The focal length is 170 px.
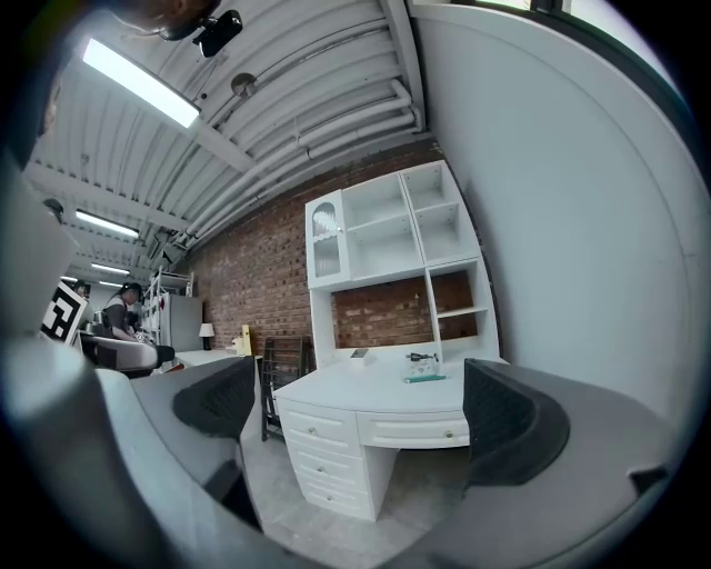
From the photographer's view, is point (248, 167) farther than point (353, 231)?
Yes

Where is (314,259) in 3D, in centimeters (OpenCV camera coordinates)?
(-26.3, -14.5, 106.1)

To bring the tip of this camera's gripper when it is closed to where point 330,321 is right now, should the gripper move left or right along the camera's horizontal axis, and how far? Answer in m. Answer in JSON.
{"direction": "left", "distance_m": 0.176}

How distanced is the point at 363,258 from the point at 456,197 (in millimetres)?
714

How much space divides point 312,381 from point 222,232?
8.817 feet

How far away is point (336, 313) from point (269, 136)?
76.42 inches

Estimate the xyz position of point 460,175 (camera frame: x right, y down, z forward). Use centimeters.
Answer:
(79.2, -80.9, 102.7)

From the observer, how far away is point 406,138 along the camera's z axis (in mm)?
1296

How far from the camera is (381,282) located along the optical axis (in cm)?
112.6

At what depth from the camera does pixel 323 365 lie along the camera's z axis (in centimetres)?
101.0

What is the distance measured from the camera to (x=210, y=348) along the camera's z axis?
1863mm

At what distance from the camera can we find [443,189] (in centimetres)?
97.9

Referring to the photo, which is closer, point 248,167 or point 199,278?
point 248,167

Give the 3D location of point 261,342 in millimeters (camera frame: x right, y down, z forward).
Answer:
(-968, 627, 1545)

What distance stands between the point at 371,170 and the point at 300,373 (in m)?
1.839

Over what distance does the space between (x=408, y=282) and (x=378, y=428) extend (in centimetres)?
88.9

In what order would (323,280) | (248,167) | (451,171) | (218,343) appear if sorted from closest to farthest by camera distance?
(323,280)
(451,171)
(248,167)
(218,343)

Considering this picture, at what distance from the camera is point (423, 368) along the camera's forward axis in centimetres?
66.1

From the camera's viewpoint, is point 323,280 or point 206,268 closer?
point 323,280

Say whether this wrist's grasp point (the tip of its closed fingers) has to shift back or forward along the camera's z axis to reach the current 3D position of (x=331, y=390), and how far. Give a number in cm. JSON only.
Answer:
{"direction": "forward", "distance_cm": 53.6}

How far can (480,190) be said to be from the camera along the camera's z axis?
2.707 ft

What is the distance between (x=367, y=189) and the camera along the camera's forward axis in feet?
3.526

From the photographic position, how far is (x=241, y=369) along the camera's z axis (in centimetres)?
6.2

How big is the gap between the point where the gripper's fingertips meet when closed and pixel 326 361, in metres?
1.061

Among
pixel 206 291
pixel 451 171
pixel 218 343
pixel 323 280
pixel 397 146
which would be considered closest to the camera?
pixel 323 280

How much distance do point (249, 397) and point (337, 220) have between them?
1074 mm

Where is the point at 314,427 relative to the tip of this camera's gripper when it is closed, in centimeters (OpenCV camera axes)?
(-15.5, 52.3, 42.8)
